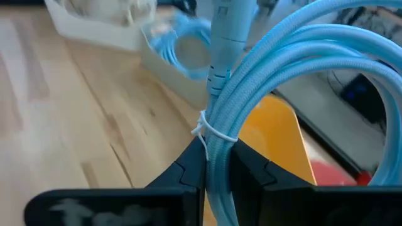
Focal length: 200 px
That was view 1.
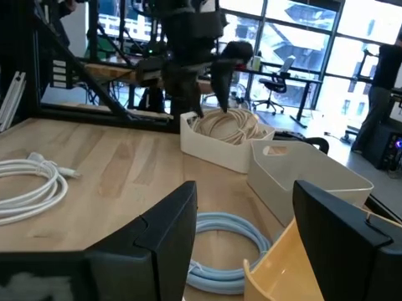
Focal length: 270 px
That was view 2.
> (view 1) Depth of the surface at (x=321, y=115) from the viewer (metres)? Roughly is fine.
2.08 meters
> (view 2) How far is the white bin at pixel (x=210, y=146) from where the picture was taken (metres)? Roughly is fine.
0.58 meters
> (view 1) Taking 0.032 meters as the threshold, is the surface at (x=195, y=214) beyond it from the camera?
yes
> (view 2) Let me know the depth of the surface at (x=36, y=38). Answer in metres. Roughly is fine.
0.65 meters
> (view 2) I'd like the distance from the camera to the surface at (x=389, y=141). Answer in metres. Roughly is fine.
3.09 meters
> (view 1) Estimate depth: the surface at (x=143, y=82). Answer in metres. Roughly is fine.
0.40 meters
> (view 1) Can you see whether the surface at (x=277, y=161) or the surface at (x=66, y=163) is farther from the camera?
the surface at (x=277, y=161)
